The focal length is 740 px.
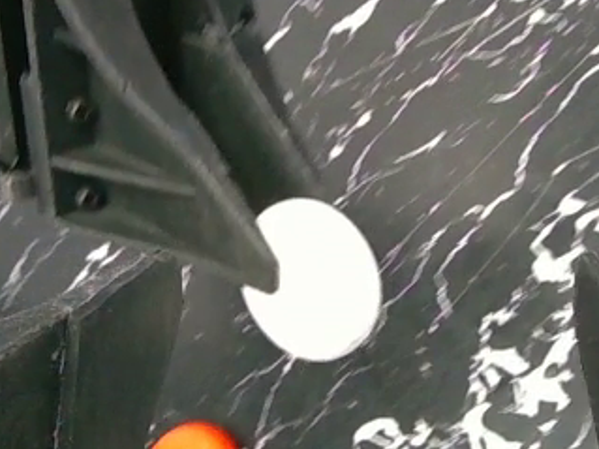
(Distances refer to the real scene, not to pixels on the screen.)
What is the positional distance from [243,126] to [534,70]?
18.0 cm

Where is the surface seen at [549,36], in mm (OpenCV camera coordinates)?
(126, -95, 355)

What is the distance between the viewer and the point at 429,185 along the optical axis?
363 millimetres

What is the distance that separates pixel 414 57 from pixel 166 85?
208 mm

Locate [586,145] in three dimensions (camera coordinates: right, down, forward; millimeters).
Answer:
(133, -36, 327)

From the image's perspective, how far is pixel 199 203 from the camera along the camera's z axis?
0.221 meters

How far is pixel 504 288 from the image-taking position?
0.326 m

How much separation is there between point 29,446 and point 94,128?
0.513ft

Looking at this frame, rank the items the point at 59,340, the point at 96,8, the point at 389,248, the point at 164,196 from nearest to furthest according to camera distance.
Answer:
the point at 59,340 → the point at 96,8 → the point at 164,196 → the point at 389,248

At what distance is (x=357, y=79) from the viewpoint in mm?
407

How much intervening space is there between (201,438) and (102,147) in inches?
6.83

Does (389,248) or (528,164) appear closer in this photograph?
(528,164)

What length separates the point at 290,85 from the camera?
0.431 metres

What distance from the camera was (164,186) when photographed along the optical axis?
0.225 metres

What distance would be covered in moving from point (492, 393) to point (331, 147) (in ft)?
0.518

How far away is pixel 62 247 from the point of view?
478mm

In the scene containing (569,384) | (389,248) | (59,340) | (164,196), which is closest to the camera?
(59,340)

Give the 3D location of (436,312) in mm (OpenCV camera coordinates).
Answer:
(63, 41, 339)

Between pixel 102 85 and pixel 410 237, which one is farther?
pixel 410 237

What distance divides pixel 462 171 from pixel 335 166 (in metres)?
0.073

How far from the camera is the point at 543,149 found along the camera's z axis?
33.7 cm

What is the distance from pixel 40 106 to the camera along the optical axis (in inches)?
8.97

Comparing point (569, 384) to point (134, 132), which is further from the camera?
point (569, 384)
